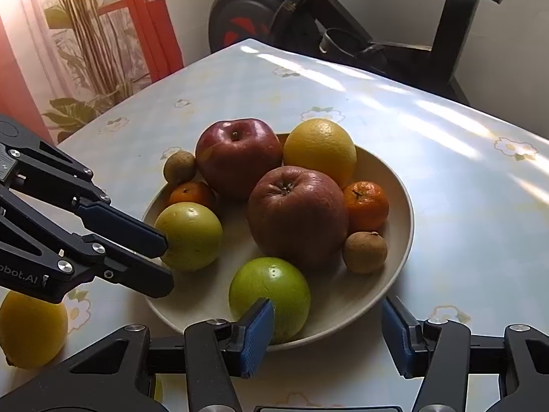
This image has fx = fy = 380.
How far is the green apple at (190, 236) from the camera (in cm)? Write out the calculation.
Physical span ≈ 4.5 cm
Edges: (183, 202), (198, 269)
Apparent span = √((198 − 183)² + (269 − 202)²) = 69 px
Depth = focal length × physical span / apparent span = 380 × 4.5 / 69 = 24.8 cm
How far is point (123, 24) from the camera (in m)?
0.68
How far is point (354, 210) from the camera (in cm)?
24.9
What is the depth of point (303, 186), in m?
0.22
